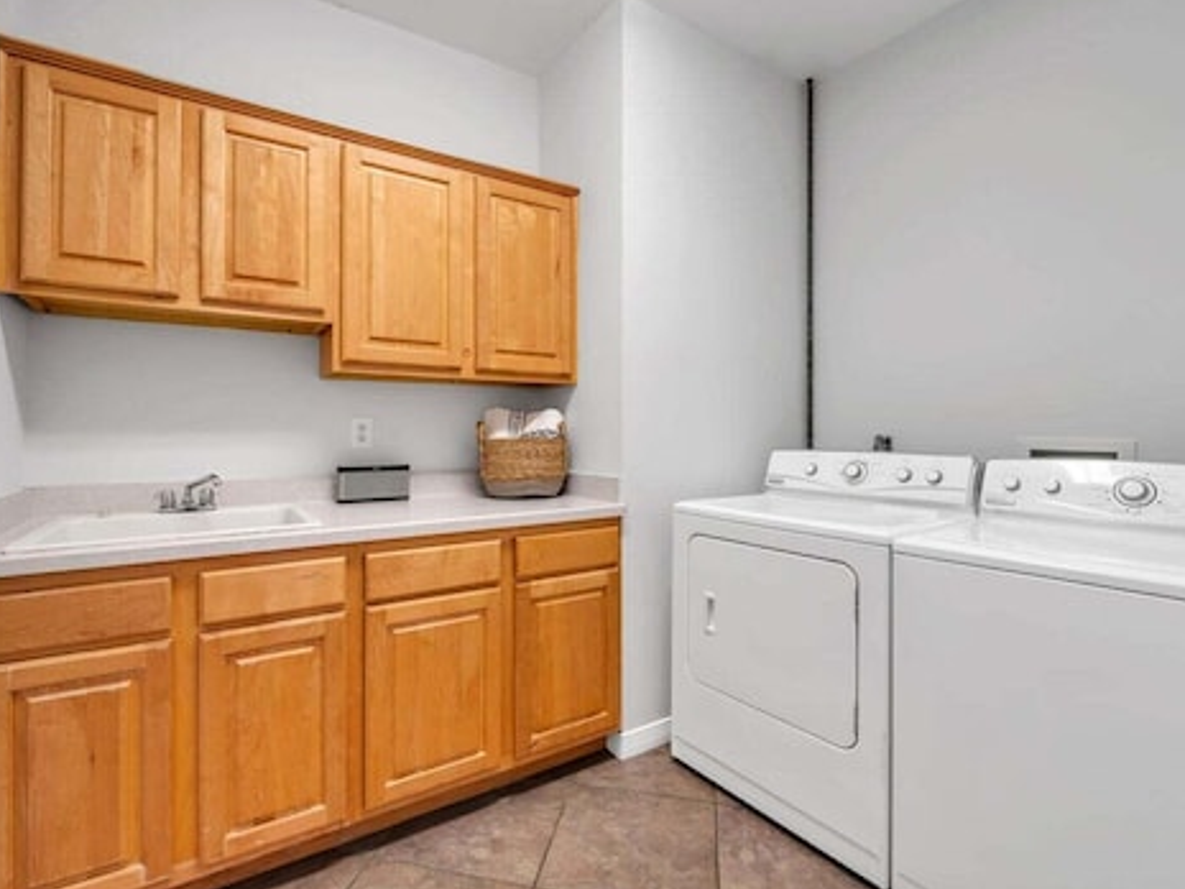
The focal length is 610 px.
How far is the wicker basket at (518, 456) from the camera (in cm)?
222.9
